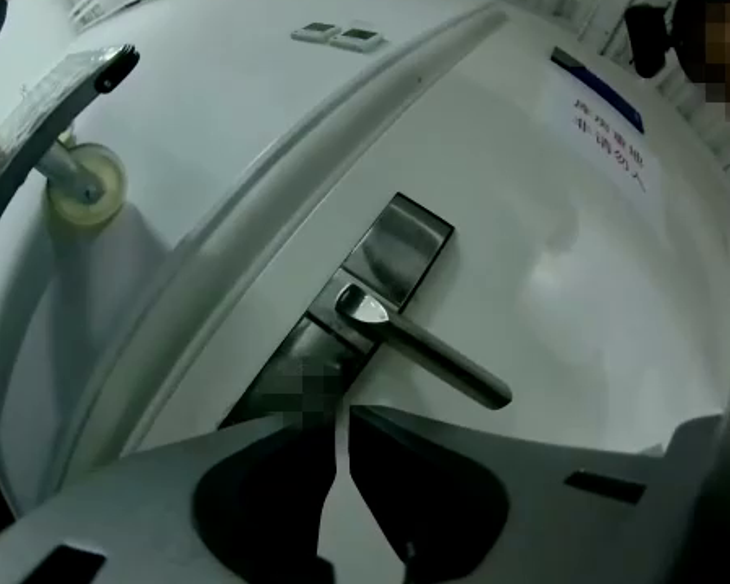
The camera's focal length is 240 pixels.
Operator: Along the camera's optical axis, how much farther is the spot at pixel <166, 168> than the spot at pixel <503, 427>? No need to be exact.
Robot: Looks like 8 centimetres.
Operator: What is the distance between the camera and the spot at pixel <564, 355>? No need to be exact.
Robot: Somewhere near 22 centimetres.
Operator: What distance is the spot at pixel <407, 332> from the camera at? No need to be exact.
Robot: I'd estimate 15 centimetres.
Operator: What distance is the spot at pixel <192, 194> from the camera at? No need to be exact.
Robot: It's roughly 27 centimetres from the lens.
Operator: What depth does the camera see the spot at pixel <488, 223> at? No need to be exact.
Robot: It's roughly 24 centimetres from the lens.
